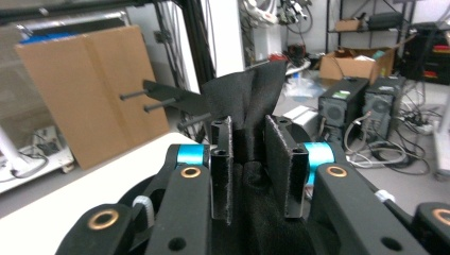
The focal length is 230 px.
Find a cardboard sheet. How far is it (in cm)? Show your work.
Location: (74, 80)
Edges: (75, 35), (128, 149)
Size in the image = √((128 − 75)² + (149 − 35)²) = 126 px
True size ≈ 86.9 cm
Depth = focal length × true size / size in the image = 230 × 86.9 / 126 = 158.6 cm
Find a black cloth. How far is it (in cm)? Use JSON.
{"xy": [249, 92], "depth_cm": 11.0}
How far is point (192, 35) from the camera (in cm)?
119.3
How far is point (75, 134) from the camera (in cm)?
158.4
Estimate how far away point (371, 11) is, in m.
2.545
